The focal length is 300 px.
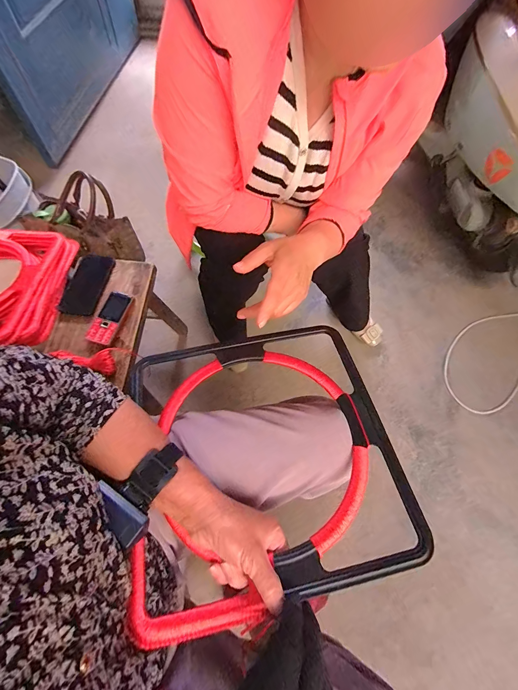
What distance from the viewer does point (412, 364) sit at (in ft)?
3.213

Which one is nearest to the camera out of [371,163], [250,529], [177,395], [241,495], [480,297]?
[250,529]

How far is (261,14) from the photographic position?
0.347 m

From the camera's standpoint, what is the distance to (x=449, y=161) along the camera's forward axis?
109.1cm

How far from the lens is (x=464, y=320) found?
1.058 m

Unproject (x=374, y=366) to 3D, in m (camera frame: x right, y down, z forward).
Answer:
(0.375, 0.069, 0.976)

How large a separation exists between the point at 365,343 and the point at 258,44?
0.800 m

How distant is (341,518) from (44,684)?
0.271 m

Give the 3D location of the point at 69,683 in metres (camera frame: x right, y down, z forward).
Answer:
(-0.128, 0.229, 0.203)

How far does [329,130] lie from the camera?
45.6cm

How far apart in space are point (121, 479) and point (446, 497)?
85.9cm

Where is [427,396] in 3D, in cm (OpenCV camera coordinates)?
(52.3, 16.2, 93.6)

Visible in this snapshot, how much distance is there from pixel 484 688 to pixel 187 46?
48.95 inches

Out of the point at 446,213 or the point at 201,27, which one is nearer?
the point at 201,27

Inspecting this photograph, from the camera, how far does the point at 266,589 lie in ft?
0.928

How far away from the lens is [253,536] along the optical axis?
304 millimetres

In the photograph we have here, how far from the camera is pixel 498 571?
2.423ft

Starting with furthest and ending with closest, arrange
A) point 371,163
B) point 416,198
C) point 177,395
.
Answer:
1. point 416,198
2. point 371,163
3. point 177,395

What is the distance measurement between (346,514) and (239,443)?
14.7 cm

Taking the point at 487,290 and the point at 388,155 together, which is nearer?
the point at 388,155

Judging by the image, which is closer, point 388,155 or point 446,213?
point 388,155

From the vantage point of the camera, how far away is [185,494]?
0.315 meters

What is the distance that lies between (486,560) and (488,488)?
0.563 feet
